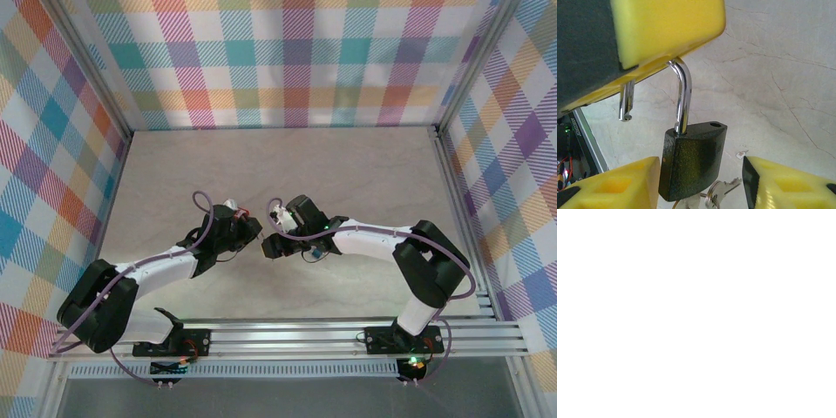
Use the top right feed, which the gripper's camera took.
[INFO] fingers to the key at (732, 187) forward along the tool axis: 0.9 centimetres
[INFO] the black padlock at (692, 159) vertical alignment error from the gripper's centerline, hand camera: 1.1 centimetres up
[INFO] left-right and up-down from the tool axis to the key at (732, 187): 1.9 centimetres to the right / 2.7 centimetres down
